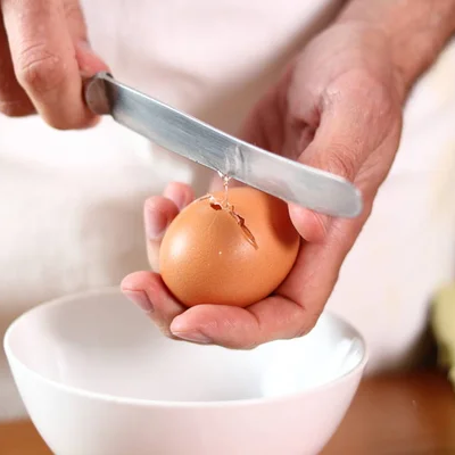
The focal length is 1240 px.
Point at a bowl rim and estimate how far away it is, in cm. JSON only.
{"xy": [171, 403], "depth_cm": 45.5}
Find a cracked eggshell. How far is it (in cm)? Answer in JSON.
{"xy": [229, 249], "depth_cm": 48.5}
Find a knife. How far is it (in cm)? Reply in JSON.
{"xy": [223, 150], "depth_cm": 47.8}
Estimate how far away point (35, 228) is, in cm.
61.2
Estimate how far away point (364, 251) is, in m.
0.67
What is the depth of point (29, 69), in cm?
49.2
